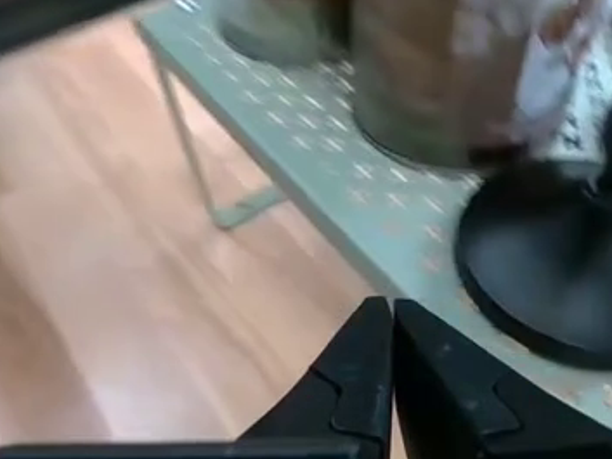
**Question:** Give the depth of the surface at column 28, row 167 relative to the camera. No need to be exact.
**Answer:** 40 centimeters

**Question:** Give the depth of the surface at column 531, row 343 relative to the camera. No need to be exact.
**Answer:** 13 centimeters

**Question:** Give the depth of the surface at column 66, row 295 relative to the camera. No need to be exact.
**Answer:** 33 centimeters

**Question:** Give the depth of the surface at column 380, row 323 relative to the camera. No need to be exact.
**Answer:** 9 centimeters

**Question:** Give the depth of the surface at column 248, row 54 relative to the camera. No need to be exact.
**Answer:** 22 centimeters

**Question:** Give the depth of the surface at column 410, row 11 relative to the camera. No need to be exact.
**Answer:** 14 centimeters

